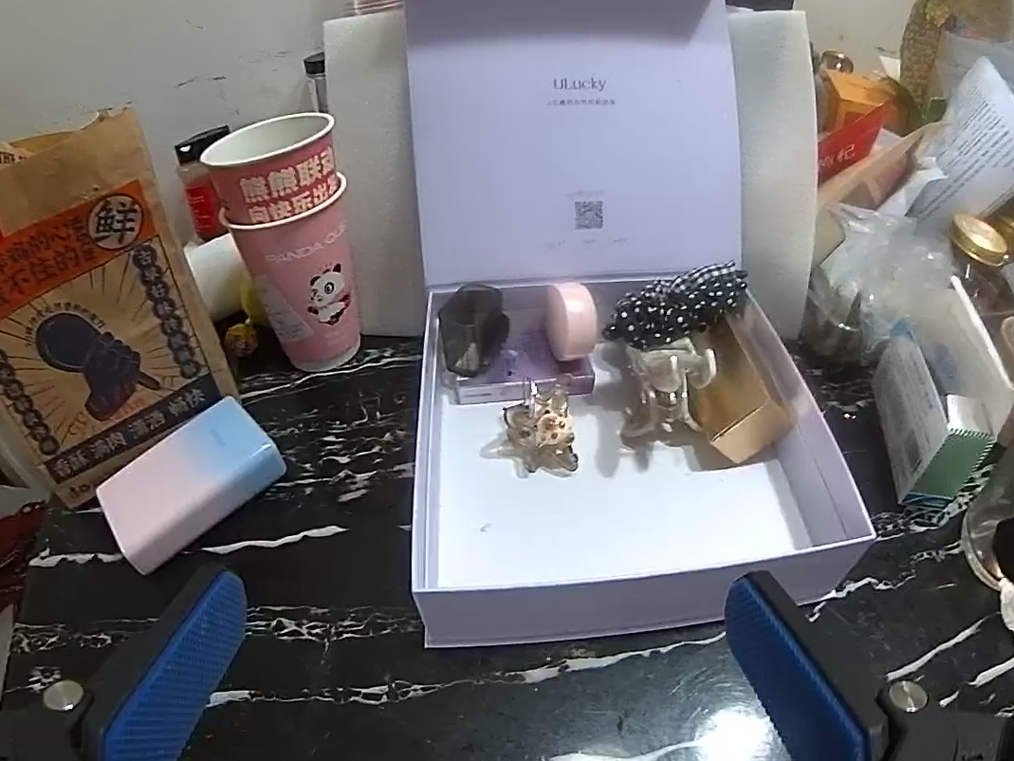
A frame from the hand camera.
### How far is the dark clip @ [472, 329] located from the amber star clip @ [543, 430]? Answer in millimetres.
75 millimetres

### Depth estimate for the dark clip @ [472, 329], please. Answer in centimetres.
35 centimetres

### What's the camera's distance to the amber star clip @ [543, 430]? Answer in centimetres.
34 centimetres

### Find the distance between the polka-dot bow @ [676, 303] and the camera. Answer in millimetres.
334 millimetres

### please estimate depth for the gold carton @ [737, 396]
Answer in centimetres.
32 centimetres

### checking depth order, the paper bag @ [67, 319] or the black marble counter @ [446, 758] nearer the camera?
the black marble counter

